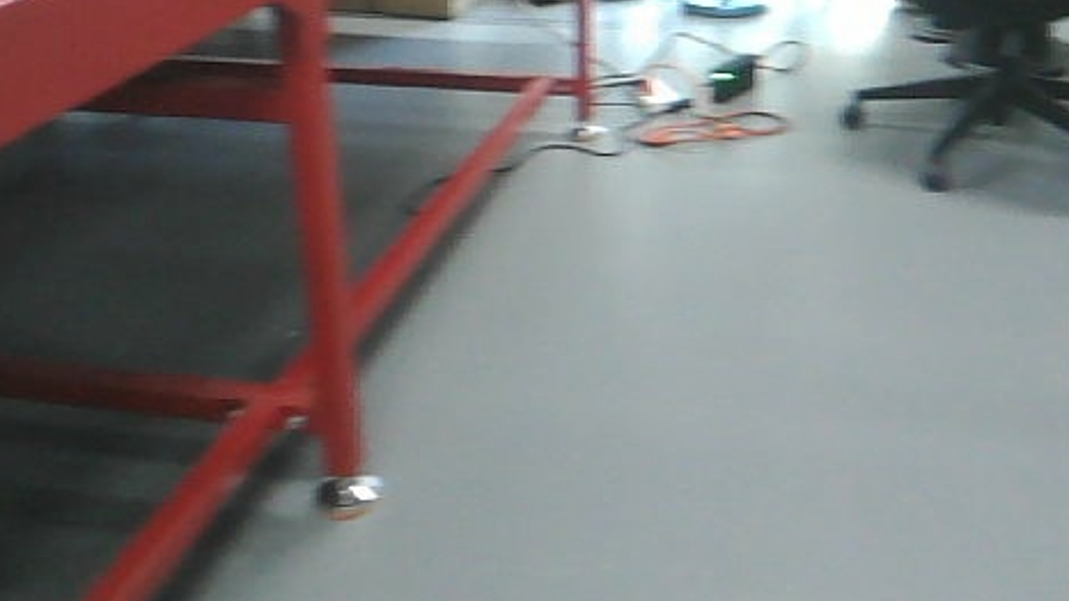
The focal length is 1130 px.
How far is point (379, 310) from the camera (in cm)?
170.6
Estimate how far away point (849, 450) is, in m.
1.609
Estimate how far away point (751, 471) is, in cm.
156.5
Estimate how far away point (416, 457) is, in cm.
160.6
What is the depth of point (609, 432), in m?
1.653
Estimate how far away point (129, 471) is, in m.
1.618
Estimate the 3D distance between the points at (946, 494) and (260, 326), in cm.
118.0
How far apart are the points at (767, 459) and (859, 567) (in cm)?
23.5
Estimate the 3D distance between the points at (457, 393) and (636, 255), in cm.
56.0
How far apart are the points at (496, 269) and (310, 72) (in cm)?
94.0
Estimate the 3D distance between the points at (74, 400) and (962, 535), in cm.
117.9
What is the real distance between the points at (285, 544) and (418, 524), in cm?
16.8
